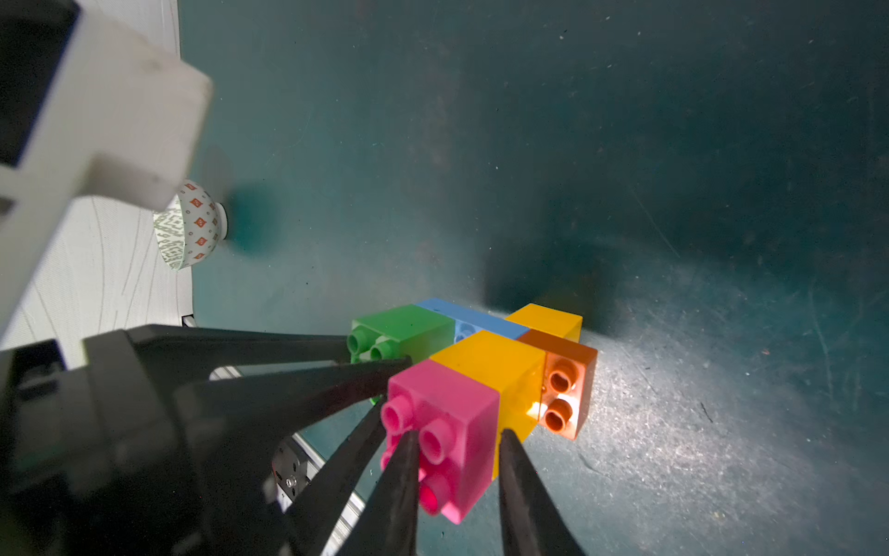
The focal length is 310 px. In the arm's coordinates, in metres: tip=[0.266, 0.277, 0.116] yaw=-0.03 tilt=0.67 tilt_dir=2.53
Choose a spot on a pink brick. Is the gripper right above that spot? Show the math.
Pink brick: pixel (440, 404)
Spot straight below the gripper: (453, 451)
Gap right in the picture ≈ -0.001 m
Gap up in the picture ≈ 0.016 m
Picture right, in the arm's axes = (cos(yaw), sin(yaw)) = (cos(-0.03), sin(-0.03)) = (1.000, -0.030)
Picture up, in the arm's axes = (-sin(yaw), cos(yaw)) = (0.030, 1.000)
Move = gap right · picture right + gap up · picture up = -0.001 · (1.000, -0.030) + 0.016 · (0.030, 1.000) = (-0.001, 0.016) m
New position = tip + move = (0.266, 0.277) + (-0.001, 0.016) = (0.265, 0.293) m
Length of the move = √((-0.001)² + 0.016²) = 0.016 m
Lined up (within 0.02 m)? 0.016 < 0.02, so yes
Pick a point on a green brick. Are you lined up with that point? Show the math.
Green brick: pixel (409, 331)
Spot straight below the gripper: (453, 451)
Gap right in the picture ≈ -0.046 m
Gap up in the picture ≈ 0.020 m
Picture right, in the arm's axes = (cos(yaw), sin(yaw)) = (cos(-0.03), sin(-0.03)) = (1.000, -0.030)
Picture up, in the arm's axes = (-sin(yaw), cos(yaw)) = (0.030, 1.000)
Move = gap right · picture right + gap up · picture up = -0.046 · (1.000, -0.030) + 0.020 · (0.030, 1.000) = (-0.045, 0.021) m
New position = tip + move = (0.266, 0.277) + (-0.045, 0.021) = (0.221, 0.298) m
Length of the move = √((-0.045)² + 0.021²) = 0.050 m
Lined up (within 0.02 m)? 0.050 ≥ 0.02, so no
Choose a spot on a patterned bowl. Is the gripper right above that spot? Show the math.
Patterned bowl: pixel (192, 224)
Spot straight below the gripper: (453, 451)
Gap right in the picture ≈ -0.430 m
Gap up in the picture ≈ 0.070 m
Picture right, in the arm's axes = (cos(yaw), sin(yaw)) = (cos(-0.03), sin(-0.03)) = (1.000, -0.030)
Picture up, in the arm's axes = (-sin(yaw), cos(yaw)) = (0.030, 1.000)
Move = gap right · picture right + gap up · picture up = -0.430 · (1.000, -0.030) + 0.070 · (0.030, 1.000) = (-0.428, 0.083) m
New position = tip + move = (0.266, 0.277) + (-0.428, 0.083) = (-0.162, 0.360) m
Length of the move = √((-0.428)² + 0.083²) = 0.436 m
Lined up (within 0.02 m)? 0.436 ≥ 0.02, so no
